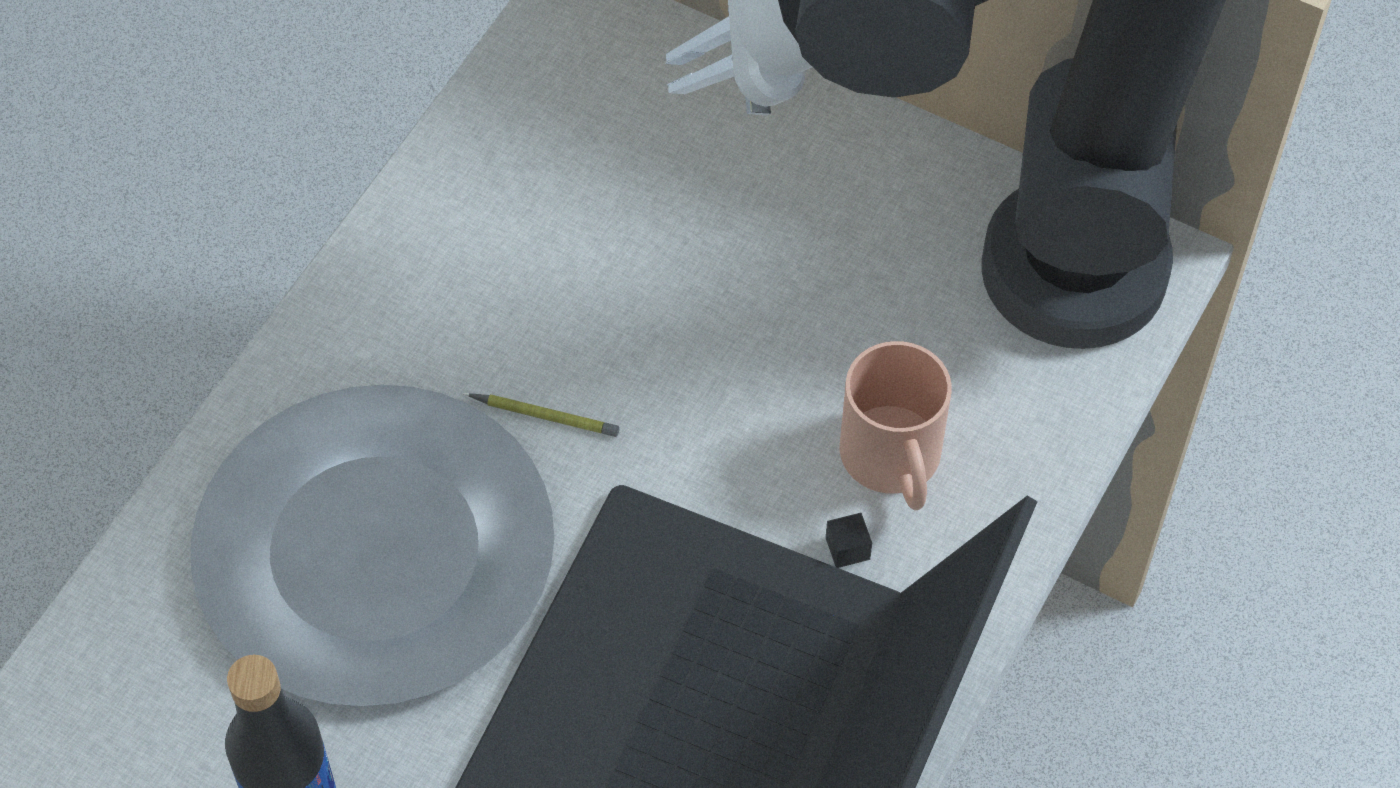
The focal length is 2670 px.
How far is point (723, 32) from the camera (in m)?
1.84
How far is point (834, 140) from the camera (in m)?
2.10
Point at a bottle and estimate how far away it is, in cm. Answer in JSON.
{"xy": [272, 732], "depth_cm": 164.4}
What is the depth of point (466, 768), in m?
1.82
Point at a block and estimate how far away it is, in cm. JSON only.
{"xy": [848, 540], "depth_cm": 189.1}
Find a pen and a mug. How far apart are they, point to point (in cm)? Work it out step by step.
Pen: pixel (547, 414), depth ≈ 196.4 cm
Mug: pixel (895, 401), depth ≈ 196.8 cm
Offset in the image plane ≈ 25.6 cm
Depth offset = 196.8 - 196.4 = 0.4 cm
Total distance = √(offset in the image plane² + depth offset²) = √(25.6² + 0.4²) = 25.6 cm
